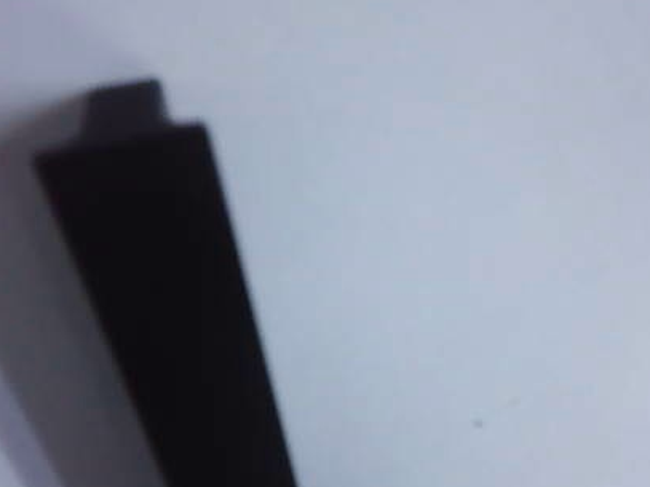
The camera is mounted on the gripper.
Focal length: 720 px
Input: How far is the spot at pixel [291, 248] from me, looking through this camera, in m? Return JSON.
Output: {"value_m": 0.079}
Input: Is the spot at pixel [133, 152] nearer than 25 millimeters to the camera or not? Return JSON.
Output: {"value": false}
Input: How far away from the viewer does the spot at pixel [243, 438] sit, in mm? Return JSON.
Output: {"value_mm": 72}
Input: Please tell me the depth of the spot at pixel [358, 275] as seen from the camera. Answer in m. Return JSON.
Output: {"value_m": 0.082}
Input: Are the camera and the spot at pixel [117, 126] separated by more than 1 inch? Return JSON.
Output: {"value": true}
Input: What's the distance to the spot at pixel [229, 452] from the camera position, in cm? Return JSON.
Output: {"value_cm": 7.3}
